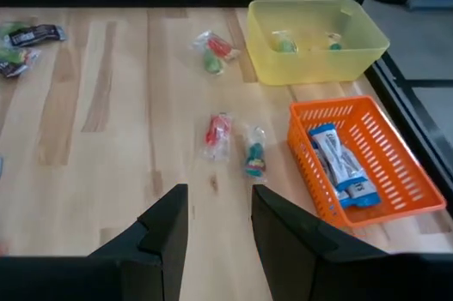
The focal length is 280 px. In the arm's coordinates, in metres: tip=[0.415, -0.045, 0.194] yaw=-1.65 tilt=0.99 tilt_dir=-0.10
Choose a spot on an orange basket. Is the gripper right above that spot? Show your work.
Orange basket: pixel (410, 194)
Where the gripper would land: (202, 292)
Offset right in the image ≈ 0.226 m
Offset up in the image ≈ 0.094 m
Image right, in the arm's axes = (cos(yaw), sin(yaw)) = (cos(-1.65), sin(-1.65)) = (-0.079, -0.997)
Image up, in the arm's axes = (-sin(yaw), cos(yaw)) = (0.997, -0.079)
Move = offset right · image right + offset up · image up = 0.226 · (-0.079, -0.997) + 0.094 · (0.997, -0.079) = (0.076, -0.233) m
Target = tip + move = (0.415, -0.045) + (0.076, -0.233) = (0.491, -0.278) m
Length of the move = √(0.076² + (-0.233)²) = 0.245 m
Lined up (within 0.02 m)? 0.245 ≥ 0.02, so no
